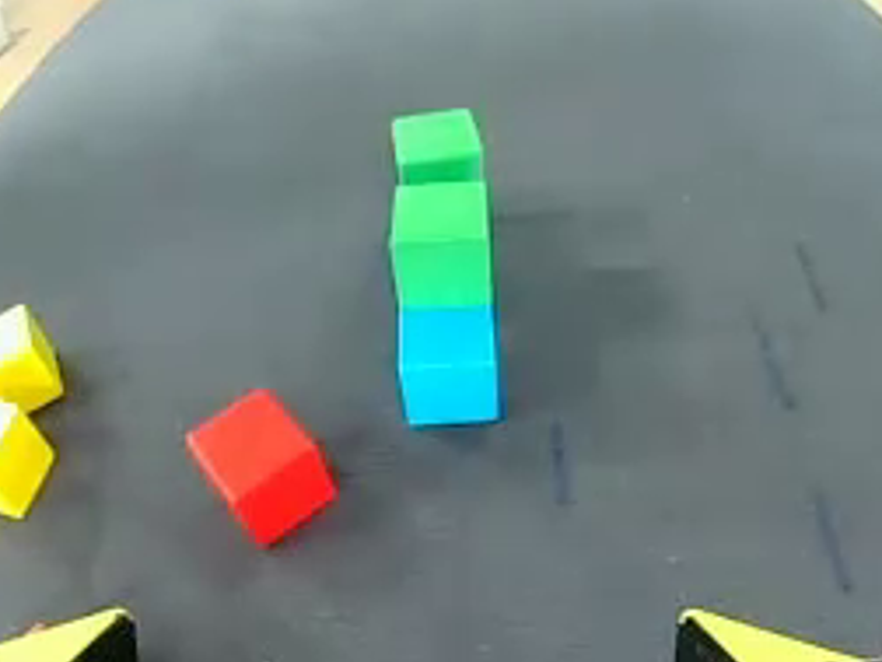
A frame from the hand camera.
Width-wise, the red cube located at (x=257, y=457) comes in at three centimetres.
Width-wise, the green cube located at (x=446, y=257) comes in at three centimetres.
Of the red cube located at (x=257, y=457) and the end yellow cube located at (x=8, y=352), the camera is farther from the end yellow cube.
